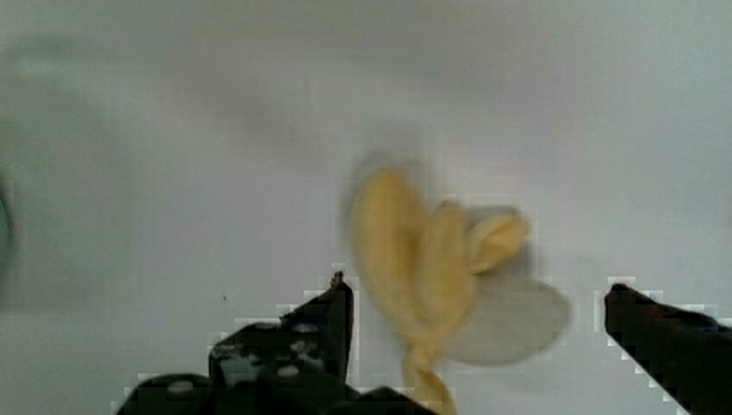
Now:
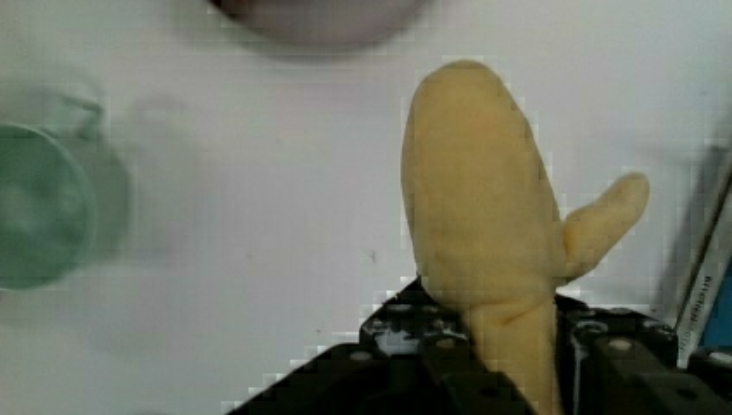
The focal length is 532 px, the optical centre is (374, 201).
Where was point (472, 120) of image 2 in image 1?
moved
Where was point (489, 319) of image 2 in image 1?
moved
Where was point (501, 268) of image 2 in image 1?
moved
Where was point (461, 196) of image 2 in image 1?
moved
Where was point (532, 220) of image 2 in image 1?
moved
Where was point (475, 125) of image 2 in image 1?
moved
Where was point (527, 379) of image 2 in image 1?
moved
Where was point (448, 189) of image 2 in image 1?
moved
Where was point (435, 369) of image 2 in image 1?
on the gripper
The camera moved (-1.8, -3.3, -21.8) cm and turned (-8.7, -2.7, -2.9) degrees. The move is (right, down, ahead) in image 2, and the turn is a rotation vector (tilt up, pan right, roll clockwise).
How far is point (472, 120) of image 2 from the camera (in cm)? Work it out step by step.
Match in image 1: it moved, so can't triangulate
Estimated depth ≈ 14.4 cm
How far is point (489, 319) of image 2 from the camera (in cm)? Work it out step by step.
Match in image 1: it moved, so can't triangulate
Estimated depth ≈ 12.9 cm
